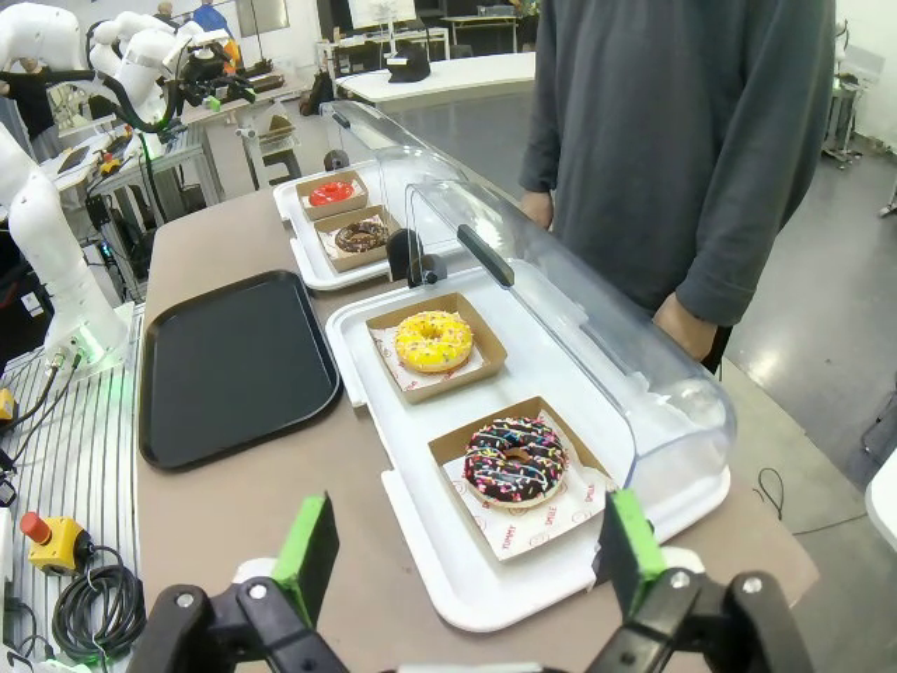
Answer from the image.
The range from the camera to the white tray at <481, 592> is 383 mm.
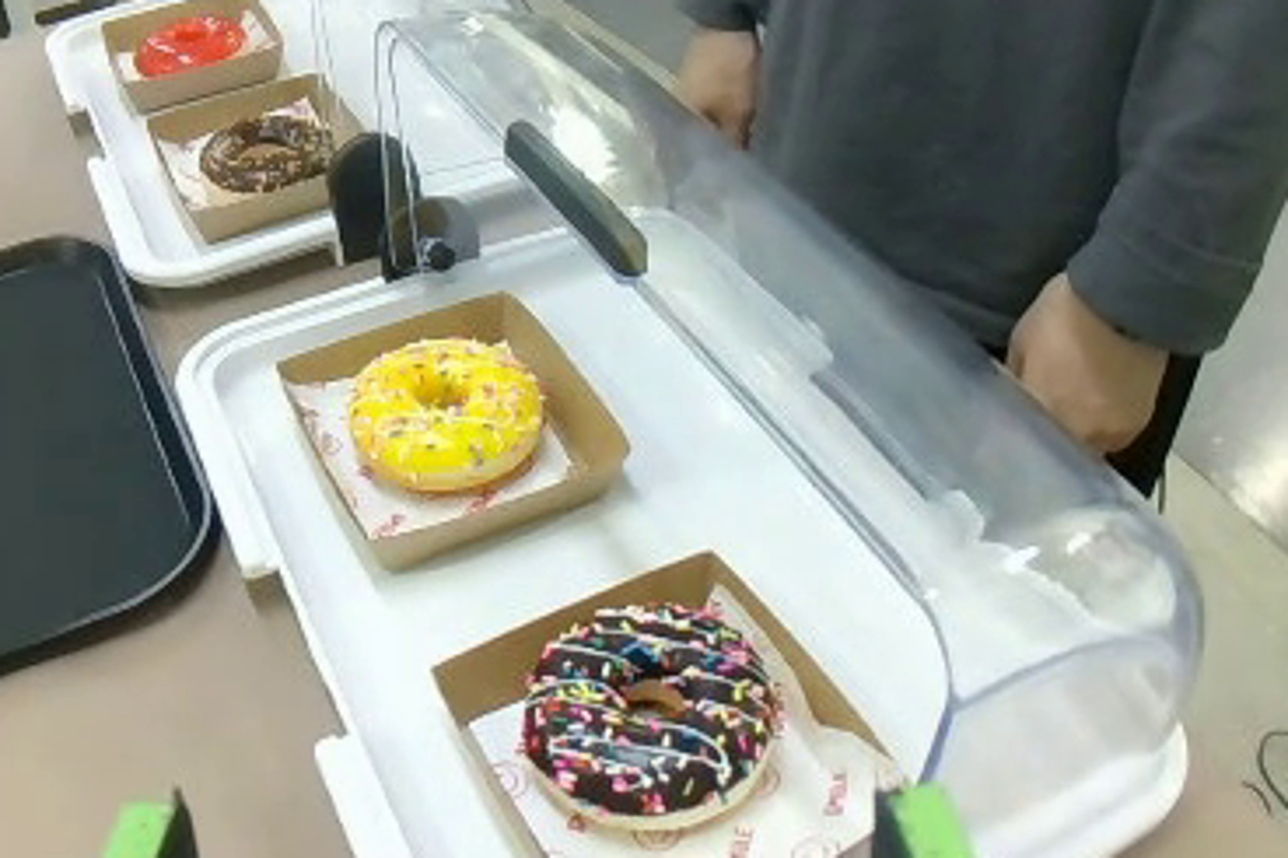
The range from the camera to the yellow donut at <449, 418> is 579 mm.
